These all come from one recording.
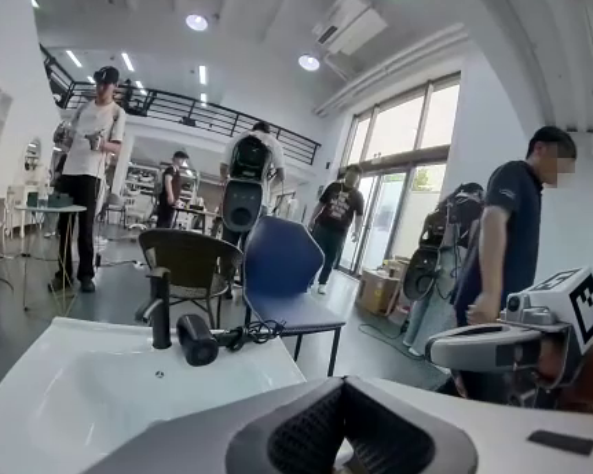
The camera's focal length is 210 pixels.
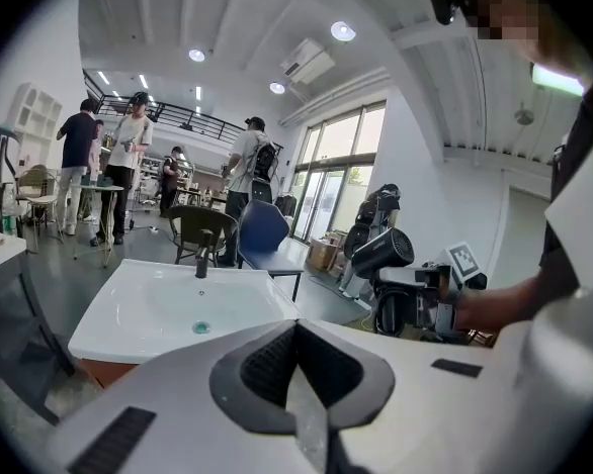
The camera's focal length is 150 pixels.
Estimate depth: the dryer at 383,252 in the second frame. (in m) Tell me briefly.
Close to 0.25 m.
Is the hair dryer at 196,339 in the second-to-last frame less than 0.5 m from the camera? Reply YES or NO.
YES
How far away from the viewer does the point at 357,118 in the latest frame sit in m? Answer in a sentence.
The camera is 3.67 m from the point at 357,118 in the latest frame.
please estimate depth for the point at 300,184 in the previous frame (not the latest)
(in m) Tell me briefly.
6.68 m or so.
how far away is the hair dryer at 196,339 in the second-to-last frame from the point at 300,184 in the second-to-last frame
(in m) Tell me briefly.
Close to 6.57 m.
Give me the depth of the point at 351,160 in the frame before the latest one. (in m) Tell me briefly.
5.39 m.
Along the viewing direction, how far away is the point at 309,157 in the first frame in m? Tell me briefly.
6.37 m, roughly.
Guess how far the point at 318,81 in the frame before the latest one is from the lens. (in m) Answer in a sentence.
I'd estimate 5.57 m.
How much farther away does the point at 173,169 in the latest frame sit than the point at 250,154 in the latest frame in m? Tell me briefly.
Just about 1.36 m.
